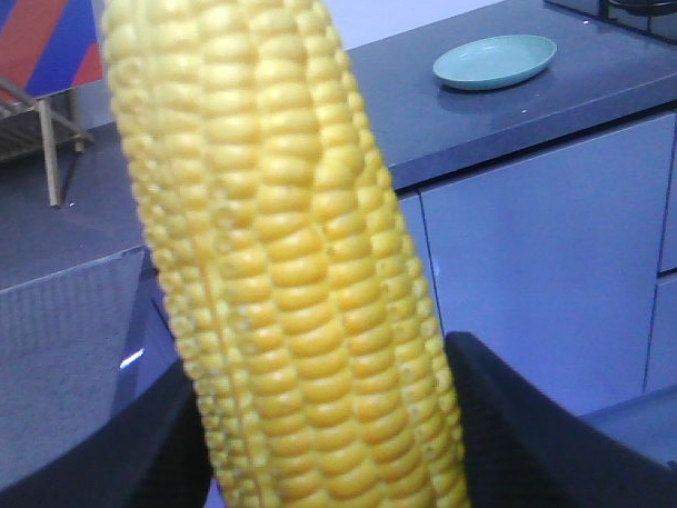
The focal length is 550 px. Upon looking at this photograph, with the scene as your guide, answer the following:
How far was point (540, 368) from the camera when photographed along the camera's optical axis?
1170 millimetres

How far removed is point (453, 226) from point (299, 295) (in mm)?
819

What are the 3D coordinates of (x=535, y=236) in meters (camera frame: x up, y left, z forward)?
(0.031, -0.339, 0.951)

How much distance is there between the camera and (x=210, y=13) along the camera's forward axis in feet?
0.25

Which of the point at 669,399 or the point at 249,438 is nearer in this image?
the point at 249,438

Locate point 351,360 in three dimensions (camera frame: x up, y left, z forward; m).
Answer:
(-0.016, -0.002, 0.084)

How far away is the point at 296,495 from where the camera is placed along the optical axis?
0.09 meters

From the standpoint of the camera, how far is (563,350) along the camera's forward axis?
114.7cm

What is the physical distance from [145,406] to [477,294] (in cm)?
92.2

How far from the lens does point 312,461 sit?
3.32 inches

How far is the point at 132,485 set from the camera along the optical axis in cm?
6.8

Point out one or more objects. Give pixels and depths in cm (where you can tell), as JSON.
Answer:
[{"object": "empty plate", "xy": [495, 61], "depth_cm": 100.2}, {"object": "stove", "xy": [645, 8]}, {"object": "corn cob", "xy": [298, 269], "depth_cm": 8.1}]

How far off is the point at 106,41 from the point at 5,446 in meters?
0.59

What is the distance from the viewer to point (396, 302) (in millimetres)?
89

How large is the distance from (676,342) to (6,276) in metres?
1.33

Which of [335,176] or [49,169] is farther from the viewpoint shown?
[49,169]

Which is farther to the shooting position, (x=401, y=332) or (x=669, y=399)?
(x=669, y=399)

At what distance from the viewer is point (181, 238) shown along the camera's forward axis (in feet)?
0.27
